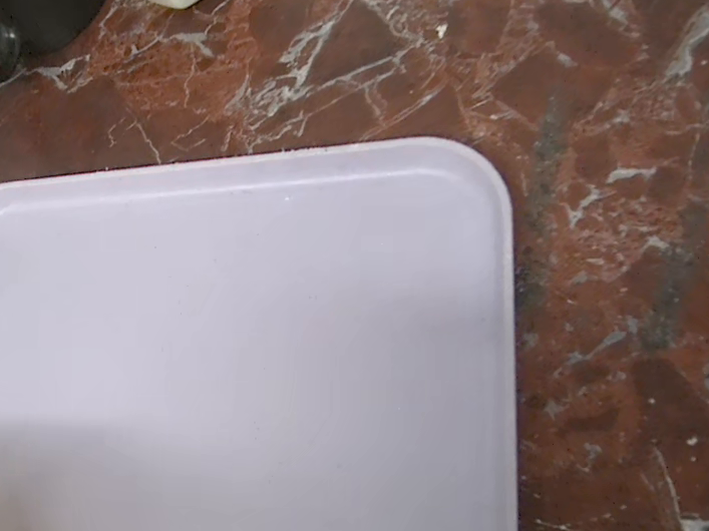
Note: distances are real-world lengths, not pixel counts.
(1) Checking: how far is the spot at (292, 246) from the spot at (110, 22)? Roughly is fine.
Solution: 187 mm.
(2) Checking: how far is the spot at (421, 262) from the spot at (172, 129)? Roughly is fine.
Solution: 143 mm.
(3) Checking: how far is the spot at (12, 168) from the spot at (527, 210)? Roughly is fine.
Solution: 258 mm.
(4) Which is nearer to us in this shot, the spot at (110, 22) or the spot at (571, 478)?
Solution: The spot at (571, 478).
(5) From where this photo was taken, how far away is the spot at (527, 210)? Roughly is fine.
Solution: 272 mm.
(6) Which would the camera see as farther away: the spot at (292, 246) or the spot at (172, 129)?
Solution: The spot at (172, 129).
